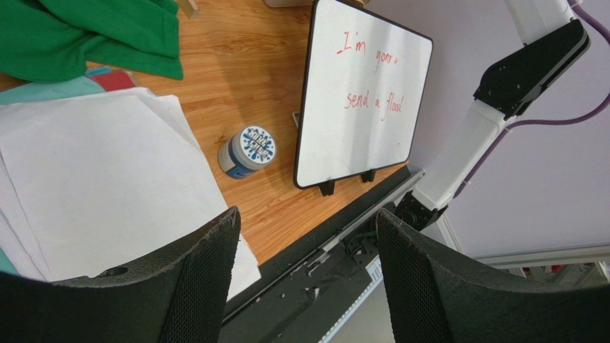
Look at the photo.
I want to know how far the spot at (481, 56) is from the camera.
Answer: Roughly 69.8 centimeters
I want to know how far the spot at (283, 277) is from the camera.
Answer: Roughly 49.2 centimeters
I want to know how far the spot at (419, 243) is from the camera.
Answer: Roughly 9.9 centimeters
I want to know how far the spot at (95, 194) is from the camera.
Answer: Roughly 33.8 centimeters
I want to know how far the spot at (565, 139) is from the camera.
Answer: Roughly 64.6 centimeters
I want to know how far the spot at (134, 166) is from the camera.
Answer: Roughly 37.9 centimeters
